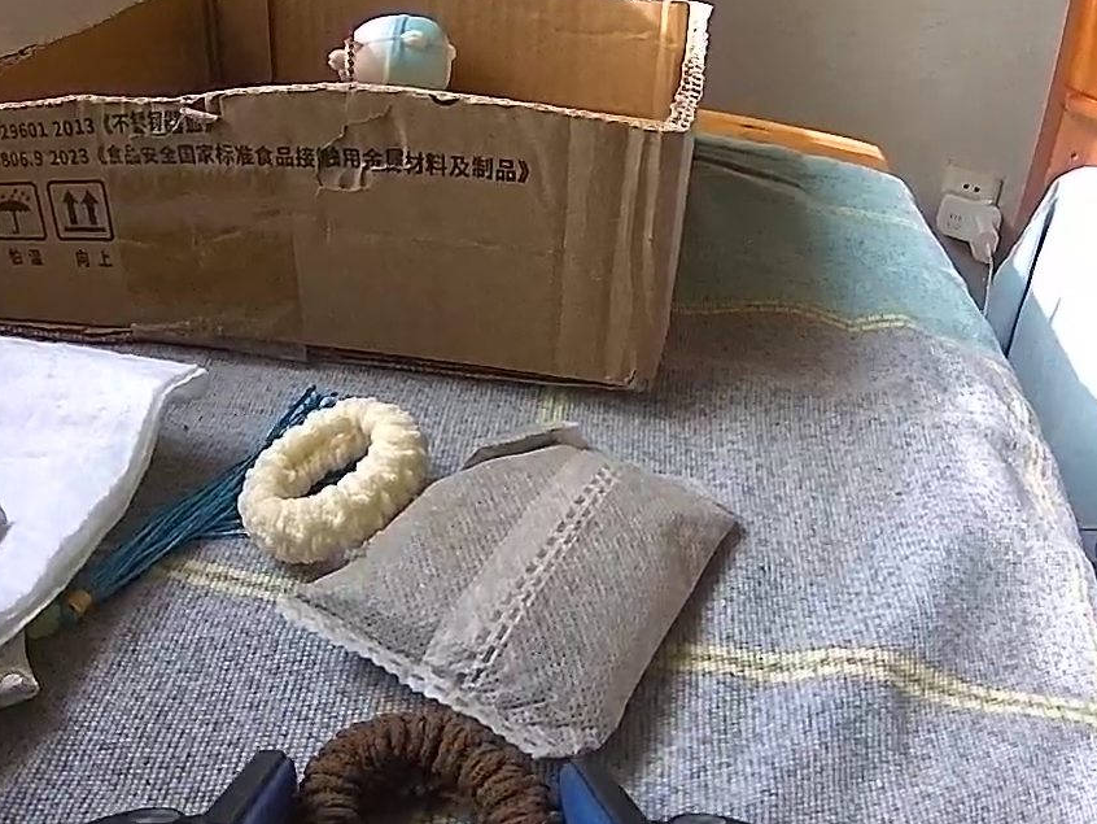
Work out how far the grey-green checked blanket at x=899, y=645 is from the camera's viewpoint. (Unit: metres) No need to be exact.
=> 0.18
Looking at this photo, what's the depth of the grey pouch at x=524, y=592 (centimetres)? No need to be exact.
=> 18
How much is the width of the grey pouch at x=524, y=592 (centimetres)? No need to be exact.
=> 6
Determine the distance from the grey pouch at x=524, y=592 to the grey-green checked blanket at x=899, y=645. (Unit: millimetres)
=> 81
